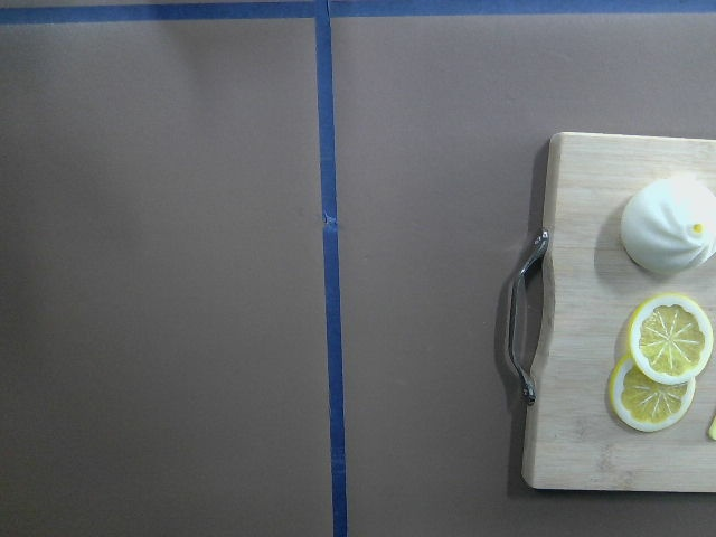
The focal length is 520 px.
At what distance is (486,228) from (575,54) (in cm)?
12.5

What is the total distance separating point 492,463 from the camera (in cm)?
36.3

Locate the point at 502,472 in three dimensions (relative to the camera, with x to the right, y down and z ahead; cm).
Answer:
(10.1, 14.1, 36.3)

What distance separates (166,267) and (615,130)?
308 mm

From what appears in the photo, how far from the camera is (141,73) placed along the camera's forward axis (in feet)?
1.074

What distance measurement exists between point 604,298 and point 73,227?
0.347m

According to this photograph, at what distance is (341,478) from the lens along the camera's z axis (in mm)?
361

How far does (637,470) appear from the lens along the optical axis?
35.1 cm

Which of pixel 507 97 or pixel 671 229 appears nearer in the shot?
pixel 671 229

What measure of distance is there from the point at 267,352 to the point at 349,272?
0.077m

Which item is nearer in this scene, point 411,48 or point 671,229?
point 671,229

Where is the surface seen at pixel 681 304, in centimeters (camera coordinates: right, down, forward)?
(20.9, 2.2, 33.6)

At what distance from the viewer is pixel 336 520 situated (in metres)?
0.364

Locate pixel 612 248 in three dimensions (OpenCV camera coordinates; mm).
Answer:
(163, -15, 333)

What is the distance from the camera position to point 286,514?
0.362 metres

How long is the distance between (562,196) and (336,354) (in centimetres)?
17.9

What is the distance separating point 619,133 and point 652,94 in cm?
3.3

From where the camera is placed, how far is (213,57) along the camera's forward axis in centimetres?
32.8

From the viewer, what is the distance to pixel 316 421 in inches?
14.00

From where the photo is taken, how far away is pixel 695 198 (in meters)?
0.304

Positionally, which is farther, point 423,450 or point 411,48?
point 423,450
